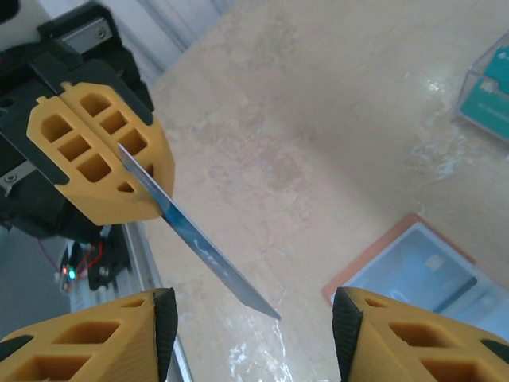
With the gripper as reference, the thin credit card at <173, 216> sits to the left.
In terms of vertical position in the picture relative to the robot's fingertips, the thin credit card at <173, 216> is further up.
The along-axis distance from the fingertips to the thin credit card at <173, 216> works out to 0.042 meters.
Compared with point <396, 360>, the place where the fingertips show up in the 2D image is higher.
